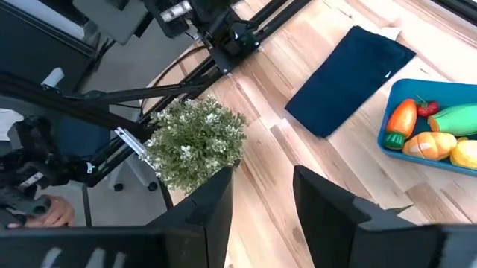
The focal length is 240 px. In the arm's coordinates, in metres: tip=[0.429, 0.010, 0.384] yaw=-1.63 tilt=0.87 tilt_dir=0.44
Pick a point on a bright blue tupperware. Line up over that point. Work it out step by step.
Bright blue tupperware: pixel (451, 94)
Going straight down, the gripper lands at: (359, 216)
Offset right in the image ≈ 0.167 m
Offset up in the image ≈ 0.176 m
Image right, in the arm's axes = (cos(yaw), sin(yaw)) = (cos(-1.63), sin(-1.63)) = (-0.059, -0.998)
Image up, in the arm's axes = (-sin(yaw), cos(yaw)) = (0.998, -0.059)
Move = offset right · image right + offset up · image up = 0.167 · (-0.059, -0.998) + 0.176 · (0.998, -0.059) = (0.166, -0.177) m
Goal = tip + move = (0.429, 0.010) + (0.166, -0.177) = (0.595, -0.167) m
Distance to move = √(0.166² + (-0.177)²) = 0.243 m
Lined up before the move (within 0.02 m)? 0.243 ≥ 0.02, so no
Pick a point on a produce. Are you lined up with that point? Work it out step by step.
Produce: pixel (431, 145)
Going straight down, the gripper lands at: (359, 216)
Offset right in the image ≈ 0.122 m
Offset up in the image ≈ 0.095 m
Image right, in the arm's axes = (cos(yaw), sin(yaw)) = (cos(-1.63), sin(-1.63)) = (-0.059, -0.998)
Image up, in the arm's axes = (-sin(yaw), cos(yaw)) = (0.998, -0.059)
Move = offset right · image right + offset up · image up = 0.122 · (-0.059, -0.998) + 0.095 · (0.998, -0.059) = (0.088, -0.127) m
Goal = tip + move = (0.429, 0.010) + (0.088, -0.127) = (0.517, -0.117) m
Distance to move = √(0.088² + (-0.127)²) = 0.155 m
Lined up (within 0.02 m)? 0.155 ≥ 0.02, so no
